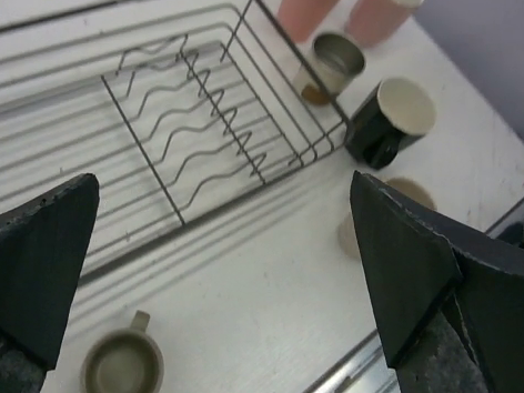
> Width of the metal-lined cup at (334,57) please. Reply in plain English.
Maybe 6.5 centimeters.
> Camera-wise, the small grey-olive ceramic cup at (122,368) or the rack, which is closer? Reply in plain English.
The small grey-olive ceramic cup, it seems.
> Please, the length of the metal-lined cup at (334,57)? Reply in plain English.
I make the metal-lined cup at (334,57) about 10.0 centimeters.
> Guess how far the metal-lined cup at (334,57) is from the lens. Reply in plain English.
About 59.5 centimeters from the camera.
